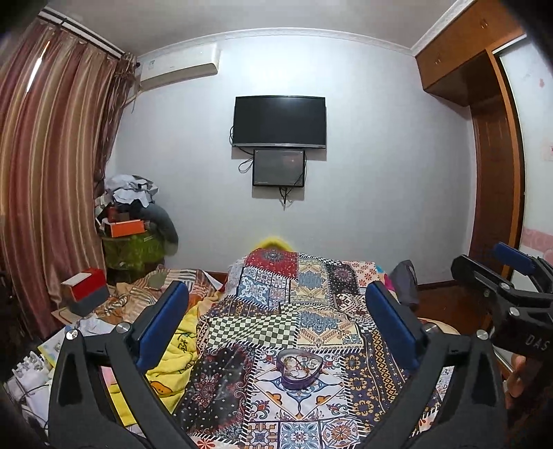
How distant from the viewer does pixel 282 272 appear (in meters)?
0.93

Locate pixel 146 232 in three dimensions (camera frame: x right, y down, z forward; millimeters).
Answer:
(-1051, 81, 1467)

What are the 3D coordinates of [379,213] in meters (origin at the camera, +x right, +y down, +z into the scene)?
(0.859, -0.075, 1.649)

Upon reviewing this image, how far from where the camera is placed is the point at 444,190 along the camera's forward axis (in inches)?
61.63

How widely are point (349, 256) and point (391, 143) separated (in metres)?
1.05

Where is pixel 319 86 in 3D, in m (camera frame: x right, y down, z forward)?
(0.351, -1.144, 1.500)

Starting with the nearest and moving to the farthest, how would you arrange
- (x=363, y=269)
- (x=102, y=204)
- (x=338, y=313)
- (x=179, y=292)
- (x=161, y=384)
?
(x=179, y=292) → (x=161, y=384) → (x=338, y=313) → (x=363, y=269) → (x=102, y=204)

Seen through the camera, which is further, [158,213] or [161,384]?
[158,213]

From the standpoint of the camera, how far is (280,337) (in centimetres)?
47.9

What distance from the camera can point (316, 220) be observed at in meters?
1.69

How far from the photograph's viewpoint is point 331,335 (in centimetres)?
47.6

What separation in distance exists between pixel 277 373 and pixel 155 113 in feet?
7.19

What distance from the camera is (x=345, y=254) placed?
1.73m

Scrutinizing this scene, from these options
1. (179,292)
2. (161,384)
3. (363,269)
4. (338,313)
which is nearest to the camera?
(179,292)

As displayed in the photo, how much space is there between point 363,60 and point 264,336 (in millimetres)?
2179

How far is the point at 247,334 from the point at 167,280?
0.82 meters

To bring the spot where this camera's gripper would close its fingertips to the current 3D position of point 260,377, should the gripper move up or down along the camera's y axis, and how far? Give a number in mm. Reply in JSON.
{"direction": "down", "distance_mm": 288}

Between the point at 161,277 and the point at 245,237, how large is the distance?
79.8cm

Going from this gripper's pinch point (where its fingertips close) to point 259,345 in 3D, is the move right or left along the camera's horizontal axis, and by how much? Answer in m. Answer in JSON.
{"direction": "left", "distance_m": 0.042}

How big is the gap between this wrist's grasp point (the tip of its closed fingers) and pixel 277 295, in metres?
0.74

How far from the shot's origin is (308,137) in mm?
1519

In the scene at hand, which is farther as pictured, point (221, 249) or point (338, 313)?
point (221, 249)

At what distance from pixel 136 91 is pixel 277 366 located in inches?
99.92

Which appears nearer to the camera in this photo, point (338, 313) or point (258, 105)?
point (338, 313)

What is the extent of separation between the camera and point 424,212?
1.62m

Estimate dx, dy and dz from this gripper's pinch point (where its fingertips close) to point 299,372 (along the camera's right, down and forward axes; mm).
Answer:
(45, 272, 224)

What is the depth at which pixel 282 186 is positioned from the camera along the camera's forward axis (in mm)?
1599
